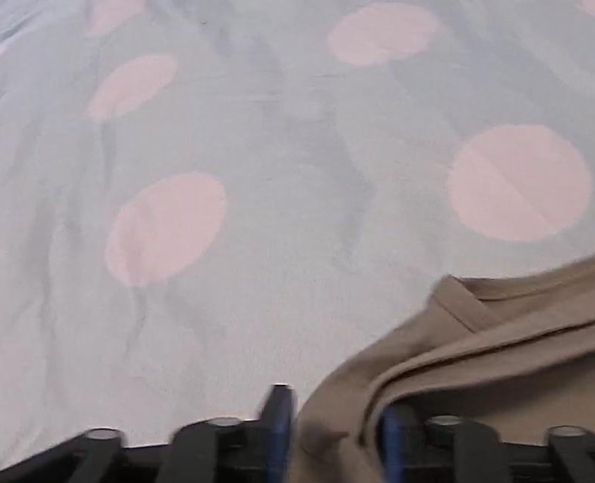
<question>From the camera's viewpoint, is the point at column 267, row 187 closer in than the dotted bed at column 335, row 62?</question>
<answer>Yes</answer>
<question>I need the depth offset of the point at column 392, row 1 relative to the point at column 161, row 400, please.</question>
<answer>~137mm</answer>
<question>What is the depth value of the point at column 394, row 214?</question>
<answer>~260mm</answer>
